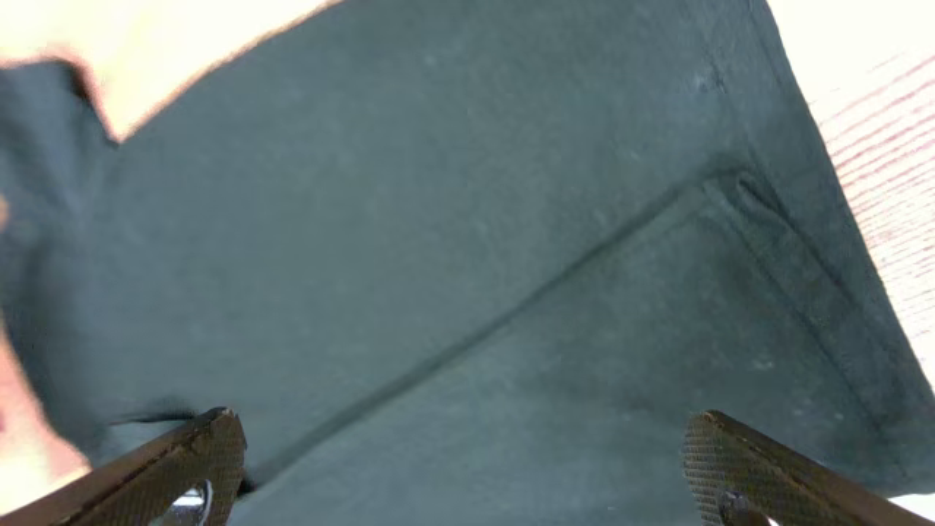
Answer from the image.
Query: What's the range from the camera to the cloth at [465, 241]?
Result: 25.0 centimeters
Query: Is the cloth within 1 centimeter of the gripper's line of approach?
Result: no
